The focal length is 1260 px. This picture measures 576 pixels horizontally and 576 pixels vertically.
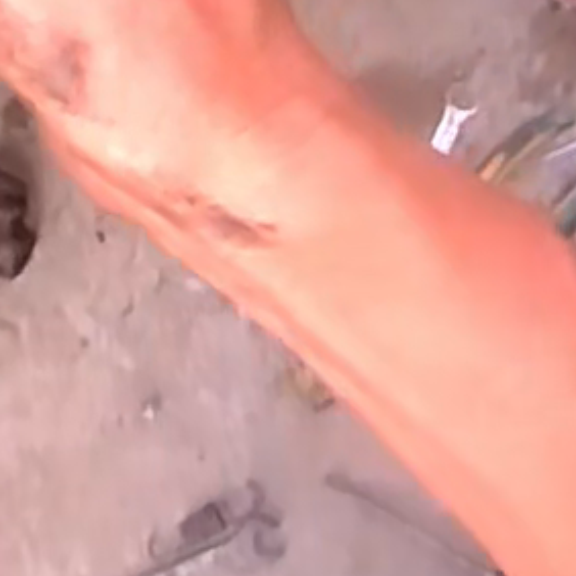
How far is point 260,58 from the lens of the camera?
22.2cm

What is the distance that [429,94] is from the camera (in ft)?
2.165

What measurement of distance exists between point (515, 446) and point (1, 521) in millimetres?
500

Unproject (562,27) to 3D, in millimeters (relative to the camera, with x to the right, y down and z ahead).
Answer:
(144, -137, 651)

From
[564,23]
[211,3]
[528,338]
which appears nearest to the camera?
[211,3]

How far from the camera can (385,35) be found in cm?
66.9

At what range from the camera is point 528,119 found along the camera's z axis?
652 millimetres

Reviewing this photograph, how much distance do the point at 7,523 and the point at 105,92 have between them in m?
0.525

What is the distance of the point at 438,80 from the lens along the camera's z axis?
26.06 inches

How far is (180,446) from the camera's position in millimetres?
676

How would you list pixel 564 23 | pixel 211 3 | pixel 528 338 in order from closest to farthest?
1. pixel 211 3
2. pixel 528 338
3. pixel 564 23

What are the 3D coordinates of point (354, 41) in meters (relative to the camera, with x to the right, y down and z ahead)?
(0.036, -0.132, 0.672)

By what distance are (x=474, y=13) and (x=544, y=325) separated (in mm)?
451

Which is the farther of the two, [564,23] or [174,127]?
[564,23]

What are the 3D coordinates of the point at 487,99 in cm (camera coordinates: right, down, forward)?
(10.5, -9.9, 65.6)

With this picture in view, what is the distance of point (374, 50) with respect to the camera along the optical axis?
67.0 centimetres

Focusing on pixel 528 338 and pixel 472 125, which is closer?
pixel 528 338

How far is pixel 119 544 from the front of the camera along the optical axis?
68.5 cm

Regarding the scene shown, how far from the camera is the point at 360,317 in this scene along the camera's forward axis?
24.2 centimetres

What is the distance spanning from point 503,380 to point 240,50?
8.1 cm

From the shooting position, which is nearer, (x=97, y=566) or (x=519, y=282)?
(x=519, y=282)

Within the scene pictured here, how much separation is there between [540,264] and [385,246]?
31 millimetres

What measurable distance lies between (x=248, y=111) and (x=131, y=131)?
0.067ft
